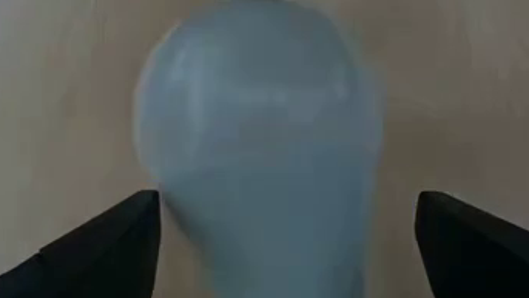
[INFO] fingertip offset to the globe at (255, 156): 0.007 m to the left, 0.013 m up, 0.002 m forward
